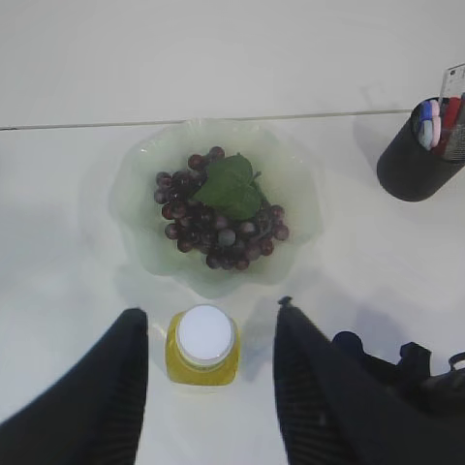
Given the gripper's current pointing direction, how far ahead of the fingertips is the yellow bottle (centimetres)? A rough figure will do.
Answer: 17 cm.
What planar nudge makes the fingers point straight at the yellow bottle (centimetres)? A rough figure will do.
Answer: Left: 0 cm, down: 13 cm.
